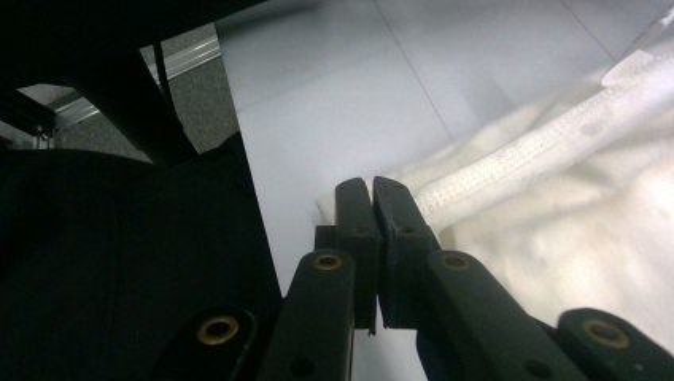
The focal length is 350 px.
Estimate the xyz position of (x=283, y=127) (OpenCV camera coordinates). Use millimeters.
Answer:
(-30, -36, 200)

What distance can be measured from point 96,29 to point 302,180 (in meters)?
0.149

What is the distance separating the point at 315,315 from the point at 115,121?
0.411m

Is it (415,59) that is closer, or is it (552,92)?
(552,92)

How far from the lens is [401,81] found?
19.4cm

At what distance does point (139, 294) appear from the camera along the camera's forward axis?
0.651 feet

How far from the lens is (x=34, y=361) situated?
0.610 ft

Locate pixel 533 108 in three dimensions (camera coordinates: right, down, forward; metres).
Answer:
(0.097, -0.040, 0.169)

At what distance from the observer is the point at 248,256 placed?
0.209 m

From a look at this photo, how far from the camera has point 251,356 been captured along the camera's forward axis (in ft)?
0.174

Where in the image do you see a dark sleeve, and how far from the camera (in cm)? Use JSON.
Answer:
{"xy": [120, 262], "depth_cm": 20.8}

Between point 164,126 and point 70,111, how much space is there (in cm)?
105.4

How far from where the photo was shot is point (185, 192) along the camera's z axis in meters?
0.232

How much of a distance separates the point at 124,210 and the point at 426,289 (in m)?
0.221

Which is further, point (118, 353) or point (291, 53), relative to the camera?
point (291, 53)

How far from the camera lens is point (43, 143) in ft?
3.775

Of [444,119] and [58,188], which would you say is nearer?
[444,119]

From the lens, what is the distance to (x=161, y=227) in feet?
0.716
